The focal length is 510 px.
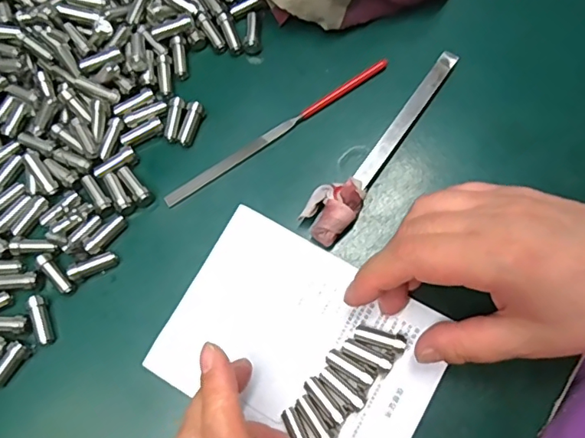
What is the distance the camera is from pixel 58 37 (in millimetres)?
318

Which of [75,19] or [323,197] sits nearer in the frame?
[323,197]

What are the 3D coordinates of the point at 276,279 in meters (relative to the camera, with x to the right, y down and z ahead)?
(-0.009, 0.034, 0.288)

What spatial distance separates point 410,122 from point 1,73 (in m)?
0.254

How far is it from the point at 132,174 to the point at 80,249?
0.052 meters

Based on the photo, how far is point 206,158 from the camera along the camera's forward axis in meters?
0.311

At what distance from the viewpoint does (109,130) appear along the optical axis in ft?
1.016

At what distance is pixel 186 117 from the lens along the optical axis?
0.309 meters

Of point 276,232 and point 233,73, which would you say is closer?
point 276,232

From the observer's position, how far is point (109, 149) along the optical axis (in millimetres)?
309

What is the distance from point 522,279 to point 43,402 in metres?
0.255

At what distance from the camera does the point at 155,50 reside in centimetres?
32.6

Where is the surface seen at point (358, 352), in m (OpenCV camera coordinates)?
(0.034, 0.069, 0.267)

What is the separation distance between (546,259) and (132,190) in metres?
0.219

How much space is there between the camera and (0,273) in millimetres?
291

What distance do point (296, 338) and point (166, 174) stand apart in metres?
0.124

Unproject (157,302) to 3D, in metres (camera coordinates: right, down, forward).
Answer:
(-0.077, 0.048, 0.294)

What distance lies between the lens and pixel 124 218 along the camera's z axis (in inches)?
11.82

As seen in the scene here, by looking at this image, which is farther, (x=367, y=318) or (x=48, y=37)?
(x=48, y=37)

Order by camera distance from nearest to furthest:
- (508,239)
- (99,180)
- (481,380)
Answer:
(508,239), (481,380), (99,180)

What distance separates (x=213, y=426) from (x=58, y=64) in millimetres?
243

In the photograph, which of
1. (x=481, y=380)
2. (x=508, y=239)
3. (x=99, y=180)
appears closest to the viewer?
(x=508, y=239)

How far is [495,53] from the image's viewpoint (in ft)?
1.022
